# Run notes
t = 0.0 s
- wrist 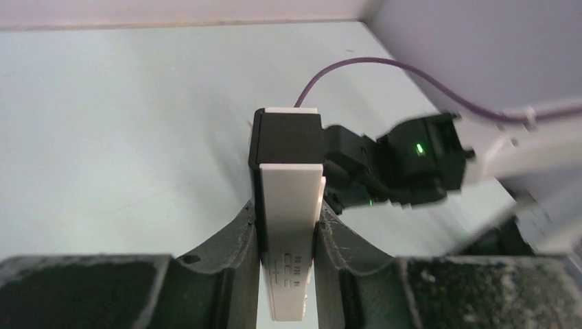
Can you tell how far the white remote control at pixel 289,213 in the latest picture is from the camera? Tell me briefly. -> 10.1 cm, roughly.
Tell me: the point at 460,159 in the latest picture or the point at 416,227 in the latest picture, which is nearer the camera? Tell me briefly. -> The closer one is the point at 460,159 in the latest picture.
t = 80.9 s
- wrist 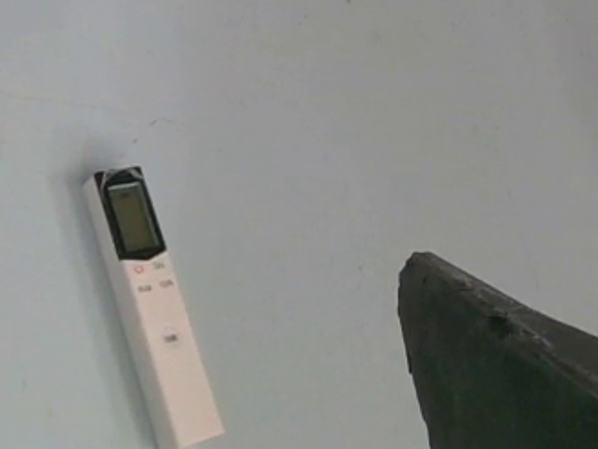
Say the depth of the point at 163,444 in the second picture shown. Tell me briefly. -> Depth: 40.4 cm.
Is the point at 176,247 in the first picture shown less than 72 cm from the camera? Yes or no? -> yes
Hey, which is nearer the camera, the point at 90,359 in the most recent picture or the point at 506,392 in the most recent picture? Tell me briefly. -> The point at 506,392 in the most recent picture.
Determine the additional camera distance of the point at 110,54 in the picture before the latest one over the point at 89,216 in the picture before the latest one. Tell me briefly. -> Around 16.2 cm, I think.
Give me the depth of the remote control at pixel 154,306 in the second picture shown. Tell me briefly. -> Approximately 40.9 cm.
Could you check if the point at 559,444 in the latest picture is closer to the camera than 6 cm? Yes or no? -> no
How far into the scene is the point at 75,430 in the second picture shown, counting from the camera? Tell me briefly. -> 38.8 cm, roughly.
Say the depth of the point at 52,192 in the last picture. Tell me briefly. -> 42.4 cm.
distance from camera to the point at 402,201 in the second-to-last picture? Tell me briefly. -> That's 30.5 cm.
